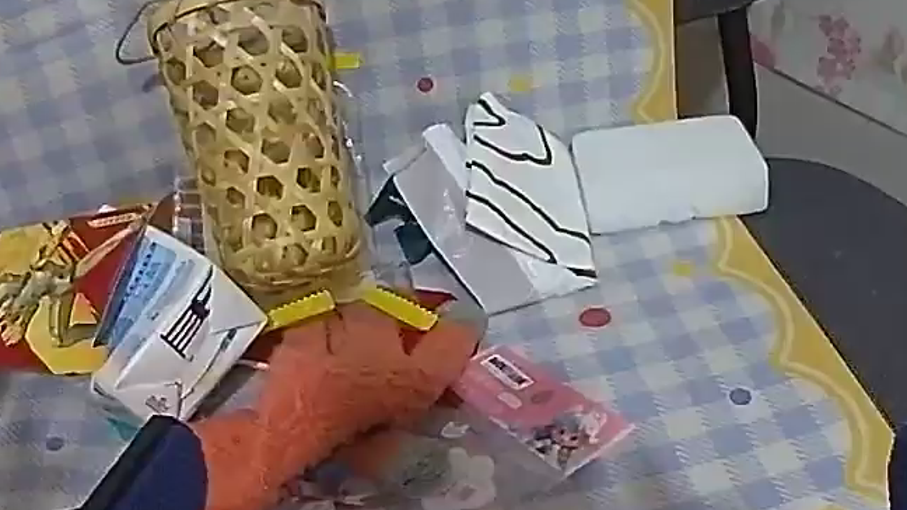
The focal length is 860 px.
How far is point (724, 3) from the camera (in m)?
0.509
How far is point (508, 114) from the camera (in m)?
0.504
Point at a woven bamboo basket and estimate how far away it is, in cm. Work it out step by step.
Position in the image: (241, 53)
Edge pixels: (187, 159), (336, 113)
Apparent span = √((336 - 187)² + (159 - 113)²) = 156 px
Real span ≈ 7.3 cm
Distance from the camera = focal length · real span / apparent span = 860 · 7.3 / 156 = 40.2 cm
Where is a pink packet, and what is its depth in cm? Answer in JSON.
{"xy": [498, 388], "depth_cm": 35.7}
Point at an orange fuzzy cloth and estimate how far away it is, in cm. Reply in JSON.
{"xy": [342, 376], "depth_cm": 31.1}
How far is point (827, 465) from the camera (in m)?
0.323
